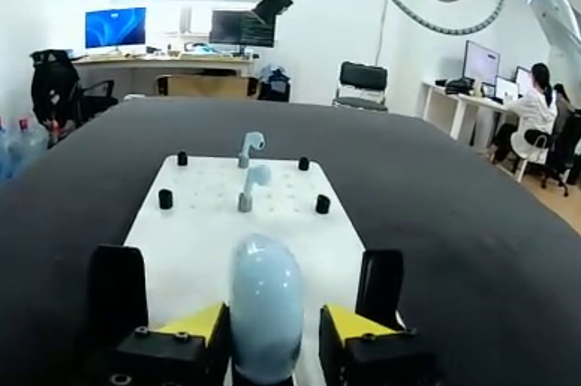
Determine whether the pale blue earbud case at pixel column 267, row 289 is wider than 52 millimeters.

no

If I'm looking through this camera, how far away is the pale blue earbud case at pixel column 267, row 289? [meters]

Around 0.094 meters.

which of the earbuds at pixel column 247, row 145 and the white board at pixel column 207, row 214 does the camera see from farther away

Farther: the earbuds

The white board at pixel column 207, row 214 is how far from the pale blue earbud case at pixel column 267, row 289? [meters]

I get 0.144 meters.

